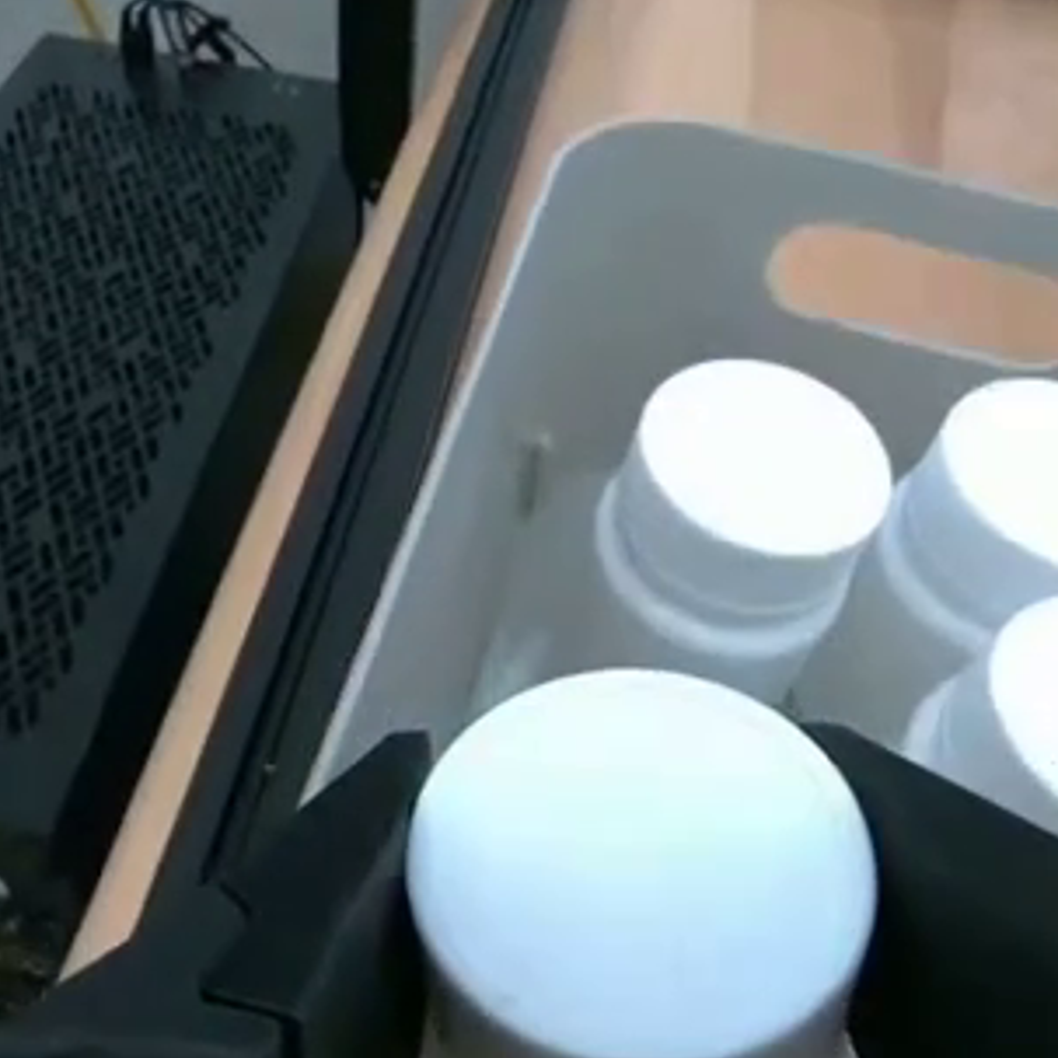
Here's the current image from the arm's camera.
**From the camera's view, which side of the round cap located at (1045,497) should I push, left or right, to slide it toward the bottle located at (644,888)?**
right

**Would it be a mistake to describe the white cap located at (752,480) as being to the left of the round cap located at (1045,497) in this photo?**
no

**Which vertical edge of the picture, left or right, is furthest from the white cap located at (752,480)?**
left

